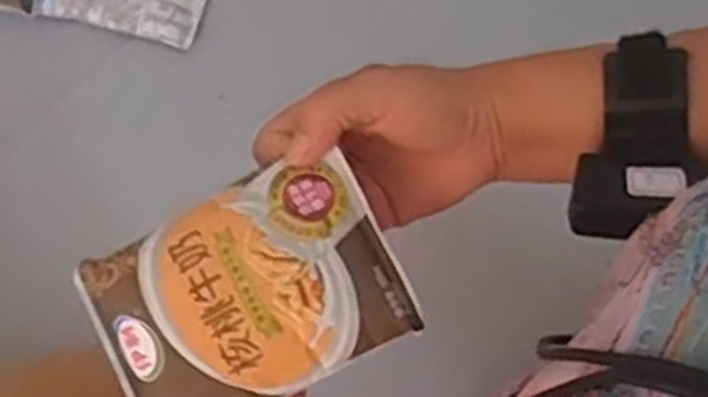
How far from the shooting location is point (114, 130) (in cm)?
69.1

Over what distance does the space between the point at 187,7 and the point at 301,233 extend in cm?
33.9

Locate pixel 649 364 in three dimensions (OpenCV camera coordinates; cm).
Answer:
(8.9, 5.1, 29.8)

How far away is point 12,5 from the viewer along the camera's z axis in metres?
0.697

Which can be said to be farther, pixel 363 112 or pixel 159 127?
pixel 159 127

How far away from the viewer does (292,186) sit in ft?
1.411

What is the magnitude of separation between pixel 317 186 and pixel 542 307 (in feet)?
1.036

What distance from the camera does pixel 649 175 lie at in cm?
42.0

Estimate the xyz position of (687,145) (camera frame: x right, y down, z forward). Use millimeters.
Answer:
(144, -23, 427)

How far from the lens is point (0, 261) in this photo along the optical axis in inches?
26.10

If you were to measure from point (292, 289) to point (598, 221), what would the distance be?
0.133m

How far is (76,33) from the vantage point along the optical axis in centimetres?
70.1

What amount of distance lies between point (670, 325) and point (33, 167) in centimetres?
50.2

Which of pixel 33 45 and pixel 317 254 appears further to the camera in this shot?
pixel 33 45

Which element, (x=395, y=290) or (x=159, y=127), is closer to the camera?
(x=395, y=290)

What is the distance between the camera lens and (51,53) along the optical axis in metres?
0.698

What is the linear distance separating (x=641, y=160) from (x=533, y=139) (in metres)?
0.049

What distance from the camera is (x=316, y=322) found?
41.1cm

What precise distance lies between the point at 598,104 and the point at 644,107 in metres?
0.021

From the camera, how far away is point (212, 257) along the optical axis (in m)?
0.419

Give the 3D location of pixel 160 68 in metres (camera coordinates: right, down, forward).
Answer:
(-0.138, -0.093, 0.699)
